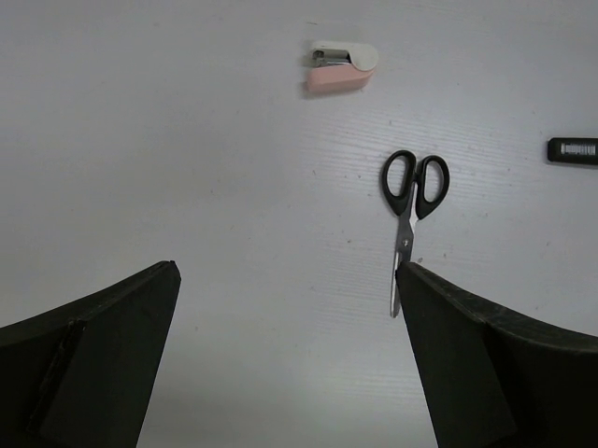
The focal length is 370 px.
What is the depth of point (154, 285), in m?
0.13
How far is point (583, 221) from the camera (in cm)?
35.5
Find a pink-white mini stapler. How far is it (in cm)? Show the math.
Location: (346, 64)
Endpoints: (317, 67), (375, 67)
Size in pixels = 375 - 317 = 58 px
Real size ~ 5.2 cm
Depth = focal length * real size / size in pixels = 370 * 5.2 / 58 = 33.2 cm
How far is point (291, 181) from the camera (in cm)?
34.4
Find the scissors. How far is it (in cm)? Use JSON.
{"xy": [409, 201], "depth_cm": 34.4}
